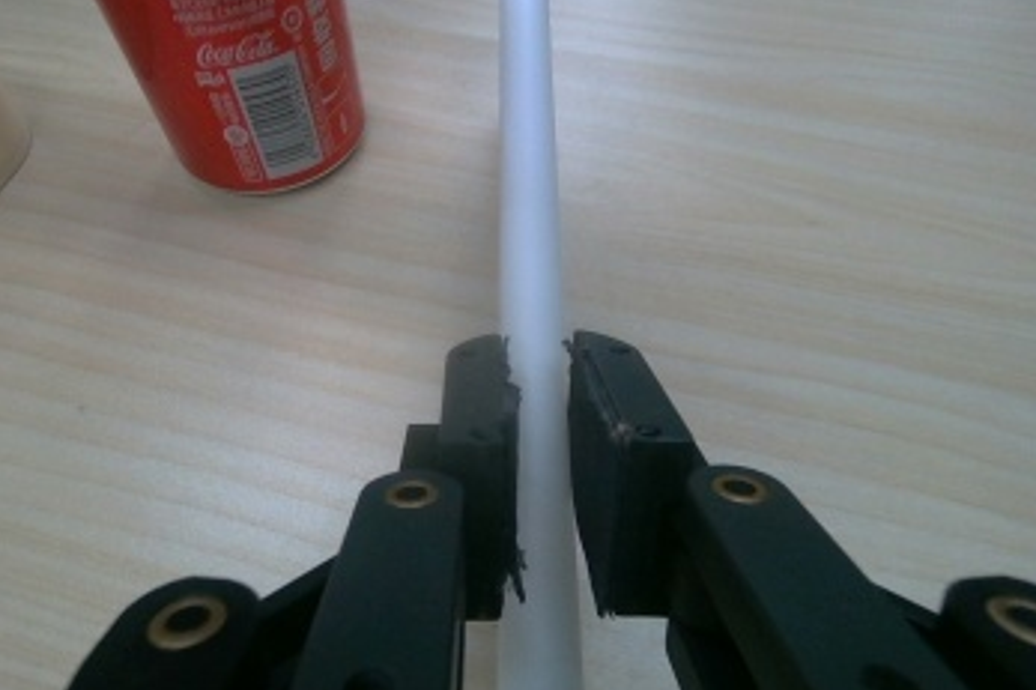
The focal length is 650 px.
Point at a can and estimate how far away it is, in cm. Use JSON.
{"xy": [237, 49], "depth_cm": 14.3}
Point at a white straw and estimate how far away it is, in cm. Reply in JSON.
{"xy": [541, 664], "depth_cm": 8.0}
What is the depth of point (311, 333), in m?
0.161
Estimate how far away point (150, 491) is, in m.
0.141
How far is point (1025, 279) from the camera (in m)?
0.168
